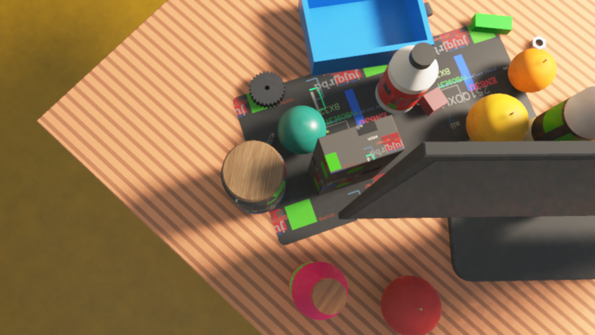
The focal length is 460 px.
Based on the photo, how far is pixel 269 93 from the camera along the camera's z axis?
2.156 feet

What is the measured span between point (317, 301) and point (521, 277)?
370 mm

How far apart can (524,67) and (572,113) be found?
123 millimetres

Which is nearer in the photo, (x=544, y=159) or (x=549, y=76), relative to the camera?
(x=544, y=159)

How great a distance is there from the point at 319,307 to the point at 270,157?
0.20 metres

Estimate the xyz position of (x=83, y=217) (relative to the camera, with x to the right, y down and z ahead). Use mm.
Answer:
(-725, 167, 1552)

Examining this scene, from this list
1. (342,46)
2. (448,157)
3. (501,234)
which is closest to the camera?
(448,157)

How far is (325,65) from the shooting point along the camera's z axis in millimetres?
653

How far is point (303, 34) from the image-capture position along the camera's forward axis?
691 millimetres

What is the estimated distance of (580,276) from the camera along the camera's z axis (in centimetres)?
62.8

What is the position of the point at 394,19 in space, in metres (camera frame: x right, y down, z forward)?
(0.148, -0.227, 0.703)

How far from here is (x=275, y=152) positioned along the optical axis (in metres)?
0.54

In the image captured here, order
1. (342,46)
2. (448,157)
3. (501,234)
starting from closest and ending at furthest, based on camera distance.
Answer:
(448,157)
(501,234)
(342,46)

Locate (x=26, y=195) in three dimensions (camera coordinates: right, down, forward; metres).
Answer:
(-0.922, 0.096, 1.559)

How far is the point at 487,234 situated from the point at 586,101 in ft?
0.69

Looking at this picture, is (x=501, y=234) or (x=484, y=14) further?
(x=484, y=14)

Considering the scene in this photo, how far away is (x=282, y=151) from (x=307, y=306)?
25.9 centimetres

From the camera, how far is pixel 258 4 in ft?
2.31

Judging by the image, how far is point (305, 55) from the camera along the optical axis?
0.69 meters

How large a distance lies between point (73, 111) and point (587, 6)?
80.3 cm

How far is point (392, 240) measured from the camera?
0.64 meters

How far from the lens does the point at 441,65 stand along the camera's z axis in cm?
69.4
